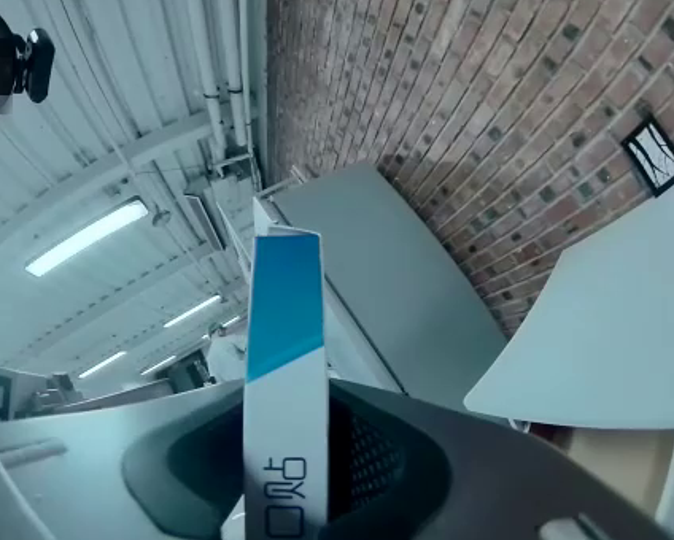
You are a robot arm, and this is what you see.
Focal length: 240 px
true distance the point at x=188, y=67 to the point at x=442, y=327: 2.20 m
closer: the point at x=458, y=205 or the point at x=266, y=84: the point at x=458, y=205
the point at x=131, y=273 depth (from camera): 2.51 m
nearer to lens (the point at x=442, y=327 / the point at x=167, y=359): the point at x=442, y=327
depth to the point at x=188, y=67: 1.17 m
true distance the point at x=99, y=280 to the point at x=131, y=273: 0.44 m
the point at x=99, y=280 distance to camera: 2.14 m
d(the point at x=458, y=205, the point at x=167, y=359): 5.15 m
